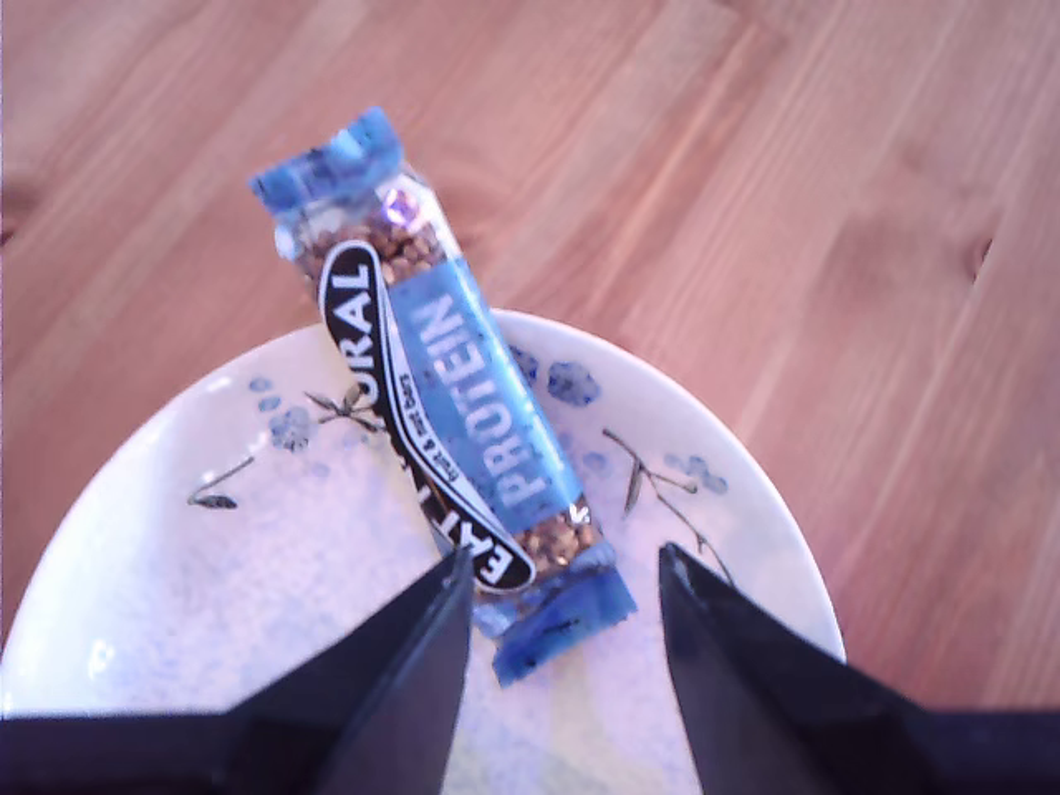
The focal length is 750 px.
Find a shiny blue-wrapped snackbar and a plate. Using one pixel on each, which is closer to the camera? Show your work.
Shiny blue-wrapped snackbar: pixel (361, 227), depth ≈ 17.6 cm
Plate: pixel (249, 529), depth ≈ 20.4 cm
Depths: 17.6 < 20.4
Answer: shiny blue-wrapped snackbar
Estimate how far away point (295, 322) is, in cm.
23.8
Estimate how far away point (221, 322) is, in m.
0.237
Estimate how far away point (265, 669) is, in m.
0.197
